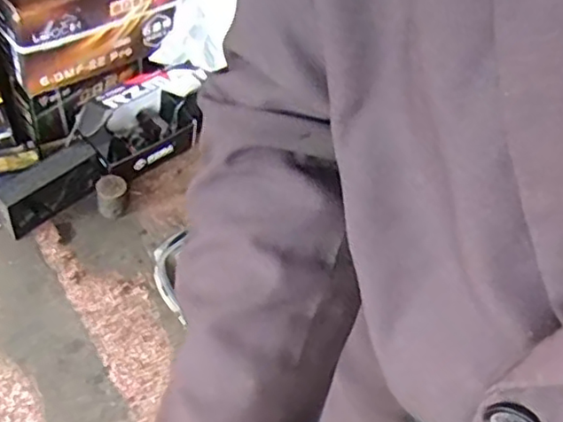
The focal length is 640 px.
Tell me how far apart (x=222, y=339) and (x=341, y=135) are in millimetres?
123

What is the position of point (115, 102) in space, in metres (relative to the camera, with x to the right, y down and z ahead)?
(-0.376, -0.241, 1.445)

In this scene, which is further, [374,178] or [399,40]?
[374,178]

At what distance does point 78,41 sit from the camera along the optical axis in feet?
4.790

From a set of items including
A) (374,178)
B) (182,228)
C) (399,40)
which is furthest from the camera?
(182,228)

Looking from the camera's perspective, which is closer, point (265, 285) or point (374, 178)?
point (374, 178)

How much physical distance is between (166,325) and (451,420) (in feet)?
3.915

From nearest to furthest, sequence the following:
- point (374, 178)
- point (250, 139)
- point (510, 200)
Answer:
point (510, 200), point (374, 178), point (250, 139)

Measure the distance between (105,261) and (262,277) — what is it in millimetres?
1220

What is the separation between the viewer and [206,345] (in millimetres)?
314

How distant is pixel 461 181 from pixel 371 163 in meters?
0.048

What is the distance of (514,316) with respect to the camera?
8.29 inches

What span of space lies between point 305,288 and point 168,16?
1.400 meters

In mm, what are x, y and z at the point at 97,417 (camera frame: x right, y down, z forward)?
(-372, 416, 1224)

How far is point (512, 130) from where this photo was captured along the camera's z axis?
0.183 m

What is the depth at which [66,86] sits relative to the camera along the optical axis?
5.009 feet

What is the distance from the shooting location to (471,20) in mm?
183

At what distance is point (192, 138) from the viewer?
68.40 inches

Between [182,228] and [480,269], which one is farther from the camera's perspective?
[182,228]

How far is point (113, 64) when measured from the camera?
5.158 feet

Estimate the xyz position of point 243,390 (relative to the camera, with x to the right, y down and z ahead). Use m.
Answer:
(-0.019, 0.089, 0.306)

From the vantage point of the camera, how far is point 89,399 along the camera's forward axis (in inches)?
49.12

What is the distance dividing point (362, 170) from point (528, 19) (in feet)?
0.284
